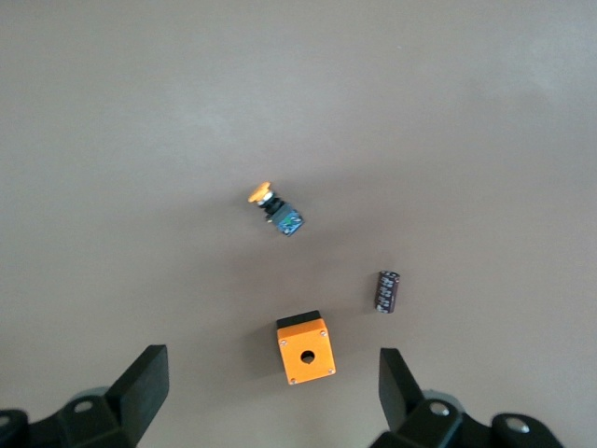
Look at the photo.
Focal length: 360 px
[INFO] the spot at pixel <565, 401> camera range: 27.1 in
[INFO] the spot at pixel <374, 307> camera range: 23.4 in
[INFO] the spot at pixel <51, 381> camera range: 21.6 in
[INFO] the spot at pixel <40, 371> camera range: 21.4 in
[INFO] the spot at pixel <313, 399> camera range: 24.2 in
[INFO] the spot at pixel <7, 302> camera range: 20.3 in
